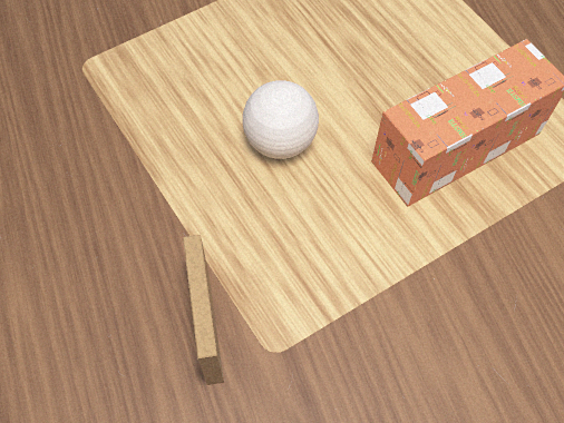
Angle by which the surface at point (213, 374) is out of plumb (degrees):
0
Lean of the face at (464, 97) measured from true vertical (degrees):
90
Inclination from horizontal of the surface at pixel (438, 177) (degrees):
90
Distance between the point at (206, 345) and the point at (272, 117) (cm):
20.6
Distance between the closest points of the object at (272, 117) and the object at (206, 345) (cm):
11.2
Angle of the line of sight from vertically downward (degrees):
30
